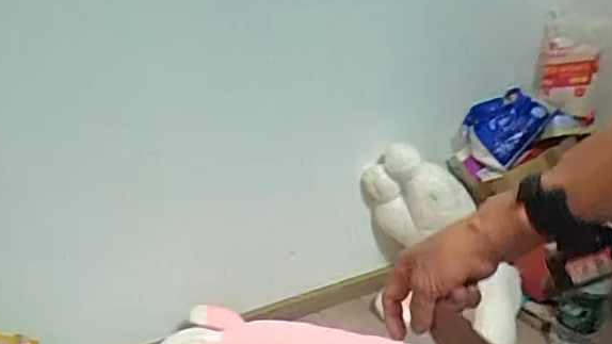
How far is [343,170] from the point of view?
150.1cm

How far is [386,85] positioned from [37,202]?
0.82 meters

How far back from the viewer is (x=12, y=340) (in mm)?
1057

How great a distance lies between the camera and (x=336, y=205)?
1.57 metres

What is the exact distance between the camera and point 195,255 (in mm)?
1558

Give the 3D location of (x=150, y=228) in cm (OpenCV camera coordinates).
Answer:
(-37.2, 13.6, 146.3)

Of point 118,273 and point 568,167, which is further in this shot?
point 118,273

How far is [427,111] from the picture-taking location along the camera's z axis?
5.011 ft

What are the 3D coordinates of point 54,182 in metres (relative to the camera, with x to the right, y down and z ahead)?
(-0.545, 0.023, 1.323)

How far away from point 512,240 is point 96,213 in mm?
1080

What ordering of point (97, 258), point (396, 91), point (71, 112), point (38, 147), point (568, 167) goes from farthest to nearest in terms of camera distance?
point (97, 258)
point (396, 91)
point (38, 147)
point (71, 112)
point (568, 167)

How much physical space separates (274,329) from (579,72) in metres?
1.06

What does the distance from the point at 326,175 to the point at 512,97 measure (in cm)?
62.2

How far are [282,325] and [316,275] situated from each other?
481 mm

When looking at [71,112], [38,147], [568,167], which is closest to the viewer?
[568,167]

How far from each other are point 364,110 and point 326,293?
553 mm

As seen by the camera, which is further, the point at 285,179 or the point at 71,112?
the point at 285,179

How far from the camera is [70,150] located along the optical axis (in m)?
1.20

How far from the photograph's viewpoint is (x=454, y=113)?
163.7cm

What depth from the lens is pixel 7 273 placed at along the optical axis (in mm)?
1535

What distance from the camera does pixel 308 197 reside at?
1499mm

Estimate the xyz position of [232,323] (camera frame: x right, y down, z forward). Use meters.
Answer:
(-0.157, 0.325, 1.310)
